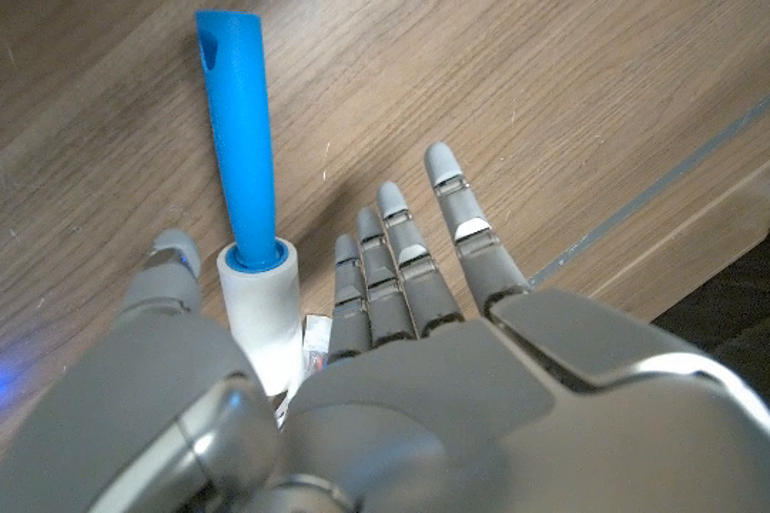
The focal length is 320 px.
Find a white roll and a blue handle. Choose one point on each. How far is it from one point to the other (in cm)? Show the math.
White roll: pixel (260, 292), depth ≈ 19.0 cm
Blue handle: pixel (228, 29), depth ≈ 13.7 cm
Offset across the image ≈ 10.9 cm
Depth offset = 19.0 − 13.7 = 5.3 cm
Distance = √(offset across the image² + depth offset²) = √(10.9² + 5.3²) = 12.1 cm
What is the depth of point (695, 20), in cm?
25.0
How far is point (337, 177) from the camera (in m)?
0.22
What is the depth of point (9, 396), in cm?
22.1
